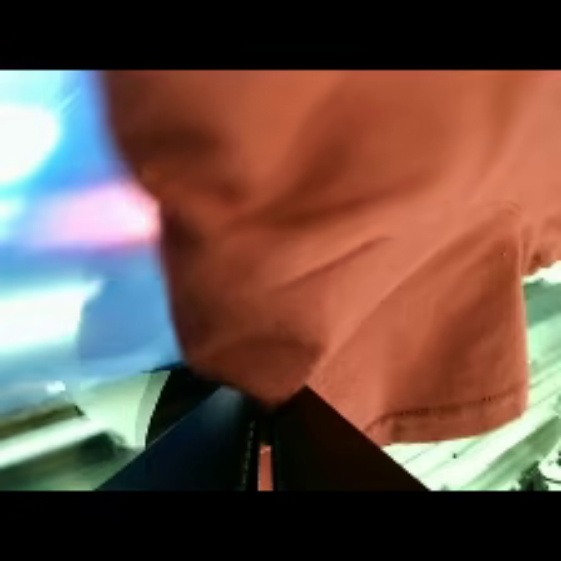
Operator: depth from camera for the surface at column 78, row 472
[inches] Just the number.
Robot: 7.5
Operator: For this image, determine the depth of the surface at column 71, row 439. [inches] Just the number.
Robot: 7.1
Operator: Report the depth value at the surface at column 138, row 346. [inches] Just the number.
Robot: 6.9
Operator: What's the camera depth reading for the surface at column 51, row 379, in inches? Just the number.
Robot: 6.5
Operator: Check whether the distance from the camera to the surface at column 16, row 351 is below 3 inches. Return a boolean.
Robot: false
